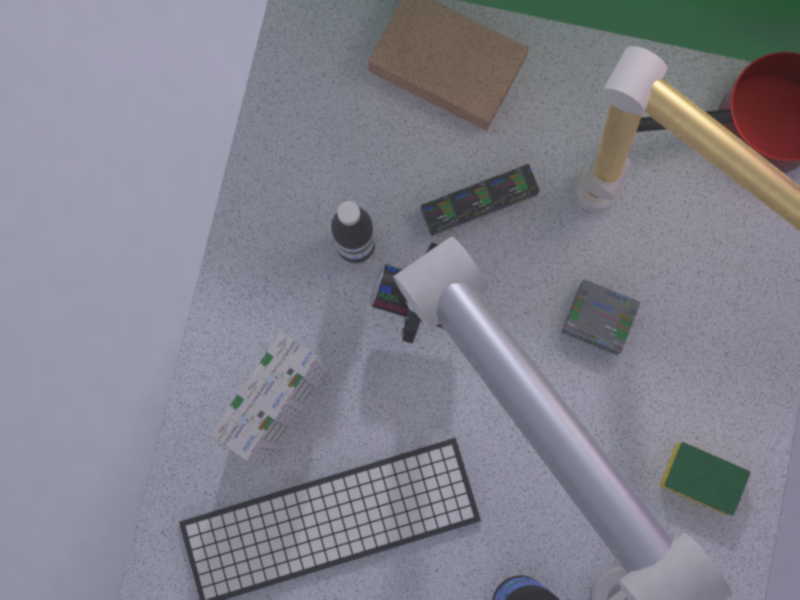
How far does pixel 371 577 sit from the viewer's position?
1.765 meters

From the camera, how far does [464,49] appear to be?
1.831 m

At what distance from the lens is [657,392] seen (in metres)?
1.803

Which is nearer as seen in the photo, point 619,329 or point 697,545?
point 697,545

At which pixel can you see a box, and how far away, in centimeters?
[448, 60], 182.9 centimeters

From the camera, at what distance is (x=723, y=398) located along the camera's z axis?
5.908ft

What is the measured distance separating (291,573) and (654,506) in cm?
55.3

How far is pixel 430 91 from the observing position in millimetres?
1822

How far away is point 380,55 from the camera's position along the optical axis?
1.831m

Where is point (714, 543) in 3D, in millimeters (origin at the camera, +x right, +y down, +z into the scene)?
(471, 365, 1769)

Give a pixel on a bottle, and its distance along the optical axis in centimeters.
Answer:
(353, 233), 166.8 centimeters

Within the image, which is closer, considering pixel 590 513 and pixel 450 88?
pixel 590 513

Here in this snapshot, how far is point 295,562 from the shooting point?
1.753 m

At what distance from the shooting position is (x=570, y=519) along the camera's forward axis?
1776 mm

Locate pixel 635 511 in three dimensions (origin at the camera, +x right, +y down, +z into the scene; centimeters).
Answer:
(24.2, 21.7, 121.2)

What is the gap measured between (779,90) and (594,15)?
1.063 ft

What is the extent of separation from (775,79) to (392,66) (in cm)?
60.8

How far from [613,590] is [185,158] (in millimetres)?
1481
